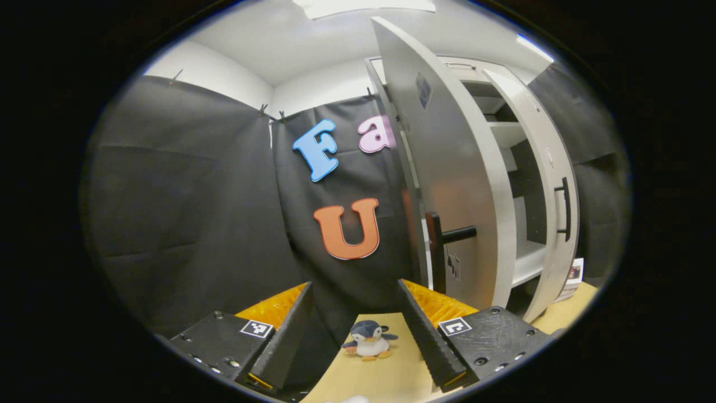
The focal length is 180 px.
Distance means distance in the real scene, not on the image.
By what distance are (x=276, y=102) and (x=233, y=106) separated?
677 millimetres

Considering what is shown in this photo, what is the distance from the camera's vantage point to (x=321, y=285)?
0.86 metres

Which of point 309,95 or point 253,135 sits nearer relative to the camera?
point 253,135

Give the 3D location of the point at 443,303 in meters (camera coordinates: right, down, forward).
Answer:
(0.058, 0.076, 0.093)

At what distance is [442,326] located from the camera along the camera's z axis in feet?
0.21

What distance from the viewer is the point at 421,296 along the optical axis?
0.362 feet

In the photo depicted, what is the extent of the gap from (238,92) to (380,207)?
1300 millimetres

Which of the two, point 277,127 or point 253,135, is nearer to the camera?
point 253,135

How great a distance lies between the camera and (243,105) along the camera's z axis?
61.3 centimetres

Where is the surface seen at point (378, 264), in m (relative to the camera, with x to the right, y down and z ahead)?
(0.107, 0.344, 0.841)

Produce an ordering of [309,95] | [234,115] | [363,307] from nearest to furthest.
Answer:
1. [234,115]
2. [363,307]
3. [309,95]

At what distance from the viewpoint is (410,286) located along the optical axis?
0.416 feet

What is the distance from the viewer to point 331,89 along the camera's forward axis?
1.02m

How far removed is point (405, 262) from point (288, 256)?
57.2cm

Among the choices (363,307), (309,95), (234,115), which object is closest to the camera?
(234,115)

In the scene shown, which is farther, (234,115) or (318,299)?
(318,299)

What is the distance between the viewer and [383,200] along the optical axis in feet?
2.80

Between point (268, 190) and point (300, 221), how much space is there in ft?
0.81

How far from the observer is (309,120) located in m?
0.88

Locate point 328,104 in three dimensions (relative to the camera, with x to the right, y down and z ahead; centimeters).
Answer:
(-16.5, -64.1, 86.5)

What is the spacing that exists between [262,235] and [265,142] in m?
0.52

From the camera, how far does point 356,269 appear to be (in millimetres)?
851

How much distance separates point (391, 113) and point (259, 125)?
2.416ft
